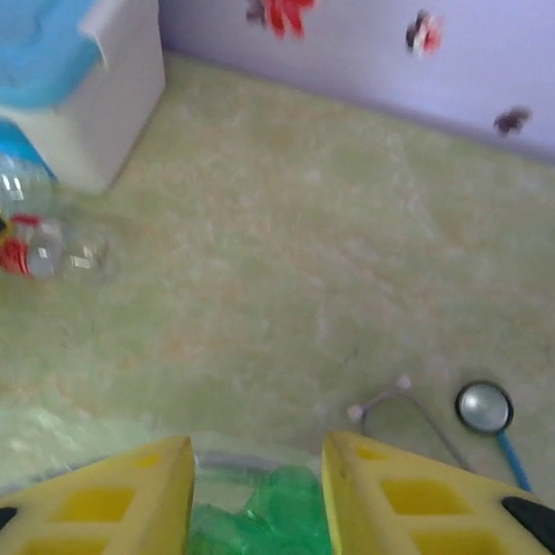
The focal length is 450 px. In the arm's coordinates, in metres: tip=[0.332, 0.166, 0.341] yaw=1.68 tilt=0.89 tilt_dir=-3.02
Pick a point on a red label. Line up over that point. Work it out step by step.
Red label: pixel (13, 251)
Spot straight below the gripper: (265, 486)
Error right in the image ≈ -0.228 m
Error up in the image ≈ 0.202 m
Image right, in the arm's axes = (cos(yaw), sin(yaw)) = (cos(1.68), sin(1.68)) = (-0.109, 0.994)
Image up, in the arm's axes = (-sin(yaw), cos(yaw)) = (-0.994, -0.109)
Move = error right * image right + error up * image up = -0.228 * (-0.109, 0.994) + 0.202 * (-0.994, -0.109) = (-0.176, -0.249) m
New position = tip + move = (0.332, 0.166) + (-0.176, -0.249) = (0.156, -0.083) m
Distance to move = sqrt((-0.176)^2 + (-0.249)^2) = 0.305 m
Lined up before moving (within 0.02 m)? 0.305 >= 0.02, so no
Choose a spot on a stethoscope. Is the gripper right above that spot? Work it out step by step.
Stethoscope: pixel (483, 407)
Spot straight below the gripper: (265, 486)
Error right in the image ≈ 0.193 m
Error up in the image ≈ 0.059 m
Image right, in the arm's axes = (cos(yaw), sin(yaw)) = (cos(1.68), sin(1.68)) = (-0.109, 0.994)
Image up, in the arm's axes = (-sin(yaw), cos(yaw)) = (-0.994, -0.109)
Move = error right * image right + error up * image up = 0.193 * (-0.109, 0.994) + 0.059 * (-0.994, -0.109) = (-0.080, 0.185) m
New position = tip + move = (0.332, 0.166) + (-0.080, 0.185) = (0.252, 0.351) m
Distance to move = sqrt((-0.080)^2 + 0.185^2) = 0.202 m
Lined up (within 0.02 m)? 0.202 >= 0.02, so no
